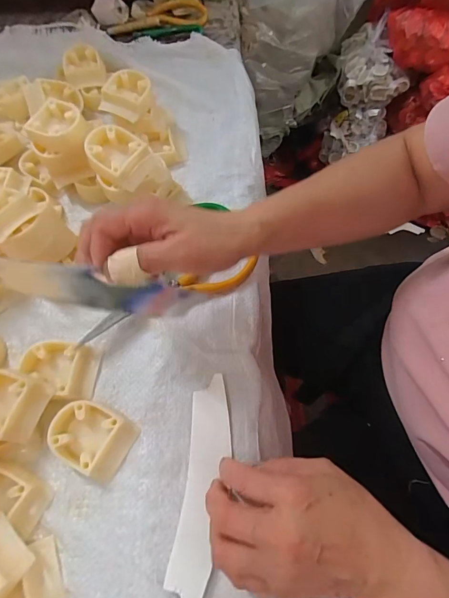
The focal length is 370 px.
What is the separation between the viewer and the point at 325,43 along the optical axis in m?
1.00

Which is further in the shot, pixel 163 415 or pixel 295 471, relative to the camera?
pixel 163 415

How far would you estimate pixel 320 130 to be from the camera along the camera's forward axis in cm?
119.6

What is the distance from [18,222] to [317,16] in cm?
99.8

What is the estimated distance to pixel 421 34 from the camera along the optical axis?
0.89 m

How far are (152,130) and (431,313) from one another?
1.194ft

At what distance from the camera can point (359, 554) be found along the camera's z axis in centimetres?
22.9

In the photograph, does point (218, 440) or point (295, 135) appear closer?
point (218, 440)

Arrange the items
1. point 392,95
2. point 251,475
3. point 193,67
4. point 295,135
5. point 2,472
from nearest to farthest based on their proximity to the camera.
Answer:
point 251,475 → point 2,472 → point 193,67 → point 392,95 → point 295,135

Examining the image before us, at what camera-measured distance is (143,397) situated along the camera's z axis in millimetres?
334

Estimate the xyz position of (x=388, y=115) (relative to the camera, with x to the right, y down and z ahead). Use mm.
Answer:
(526, -591, 1074)

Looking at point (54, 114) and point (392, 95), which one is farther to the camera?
point (392, 95)

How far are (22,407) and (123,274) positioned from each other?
0.15 m

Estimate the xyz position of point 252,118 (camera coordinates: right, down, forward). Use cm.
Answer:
(3.8, -23.7, 45.4)

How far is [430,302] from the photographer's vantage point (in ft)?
1.01

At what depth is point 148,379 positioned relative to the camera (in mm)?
340

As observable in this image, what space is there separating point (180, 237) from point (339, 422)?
296 mm

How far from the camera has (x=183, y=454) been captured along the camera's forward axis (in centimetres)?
31.3

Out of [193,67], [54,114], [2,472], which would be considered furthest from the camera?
[193,67]

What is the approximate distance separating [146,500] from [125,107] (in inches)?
15.41

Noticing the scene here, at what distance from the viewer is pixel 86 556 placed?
0.963 ft

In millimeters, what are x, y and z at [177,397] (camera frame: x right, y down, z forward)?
(-38, 82, 329)

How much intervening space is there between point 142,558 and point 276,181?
120.6 centimetres
